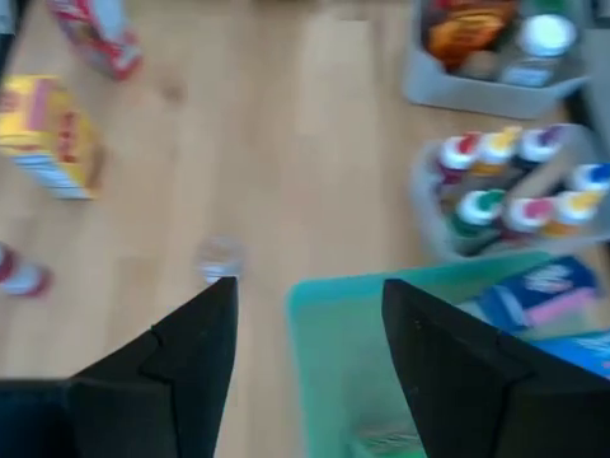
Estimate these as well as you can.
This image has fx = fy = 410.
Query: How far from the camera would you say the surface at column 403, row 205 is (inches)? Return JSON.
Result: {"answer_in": 18.6}
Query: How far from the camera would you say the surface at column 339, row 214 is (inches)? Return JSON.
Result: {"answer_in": 18.1}
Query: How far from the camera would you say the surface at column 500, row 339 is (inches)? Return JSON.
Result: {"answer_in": 2.9}
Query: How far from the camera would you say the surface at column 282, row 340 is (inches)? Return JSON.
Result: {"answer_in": 15.9}
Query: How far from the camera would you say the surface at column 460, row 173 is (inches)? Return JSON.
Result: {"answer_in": 15.7}
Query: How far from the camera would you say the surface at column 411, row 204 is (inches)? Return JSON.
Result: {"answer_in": 18.6}
